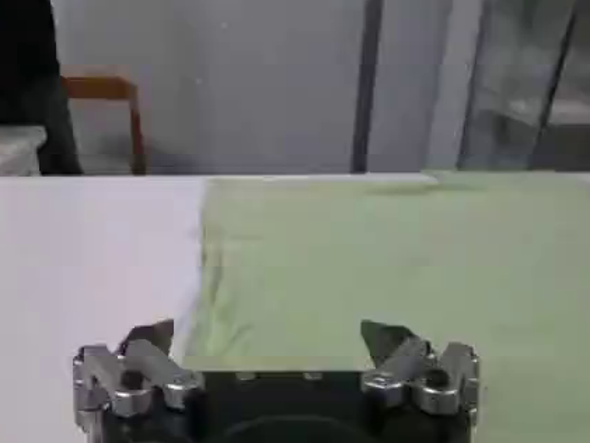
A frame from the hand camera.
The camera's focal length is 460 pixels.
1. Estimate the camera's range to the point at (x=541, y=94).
49.9 inches.
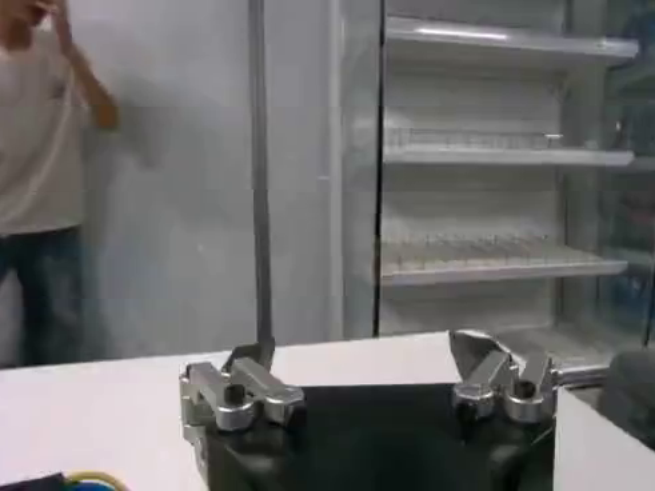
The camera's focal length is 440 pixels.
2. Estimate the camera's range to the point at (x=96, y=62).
67.1 inches.
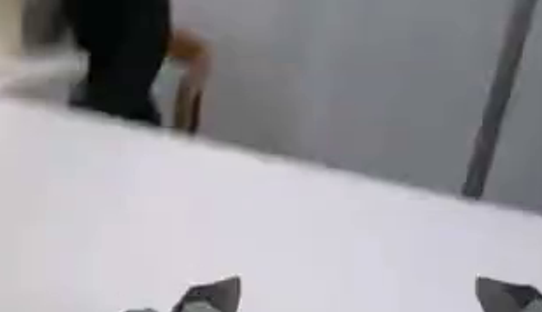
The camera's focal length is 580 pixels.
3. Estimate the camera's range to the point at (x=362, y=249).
18.8 inches.
